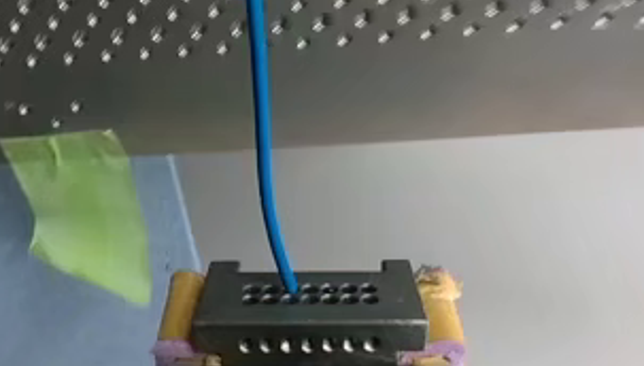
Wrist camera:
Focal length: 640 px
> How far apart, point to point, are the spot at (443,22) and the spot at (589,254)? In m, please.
roughly 0.21 m
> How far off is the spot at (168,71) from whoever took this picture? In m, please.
roughly 0.33 m
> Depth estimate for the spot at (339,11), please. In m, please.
roughly 0.30 m
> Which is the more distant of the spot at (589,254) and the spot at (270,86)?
the spot at (589,254)
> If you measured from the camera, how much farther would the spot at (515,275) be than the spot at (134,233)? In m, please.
roughly 0.06 m
